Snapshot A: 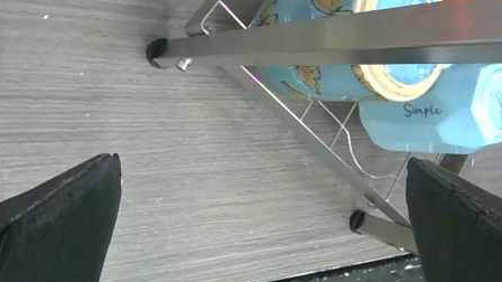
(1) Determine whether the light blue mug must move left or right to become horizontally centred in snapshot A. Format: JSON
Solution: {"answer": "left"}
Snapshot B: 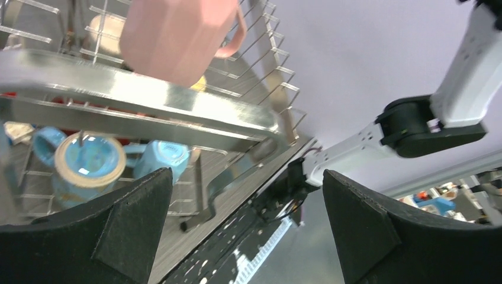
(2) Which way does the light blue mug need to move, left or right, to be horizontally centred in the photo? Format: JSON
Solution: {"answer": "right"}
